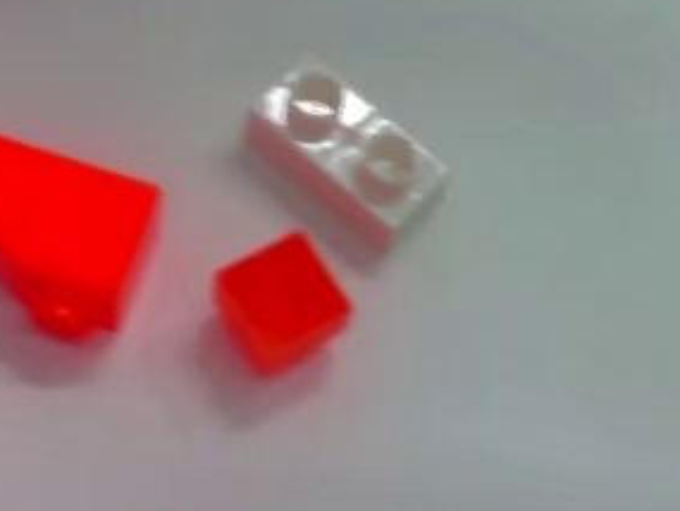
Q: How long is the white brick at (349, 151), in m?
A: I'd guess 0.032 m.
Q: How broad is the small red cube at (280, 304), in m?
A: About 0.018 m across.
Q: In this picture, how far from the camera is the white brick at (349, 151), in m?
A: 0.234 m.
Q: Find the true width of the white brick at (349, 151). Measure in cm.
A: Around 1.7 cm, I'd say.
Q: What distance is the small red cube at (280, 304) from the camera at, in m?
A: Somewhere near 0.217 m.
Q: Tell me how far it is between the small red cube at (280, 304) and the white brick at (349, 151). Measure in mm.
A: Straight line: 30 mm.
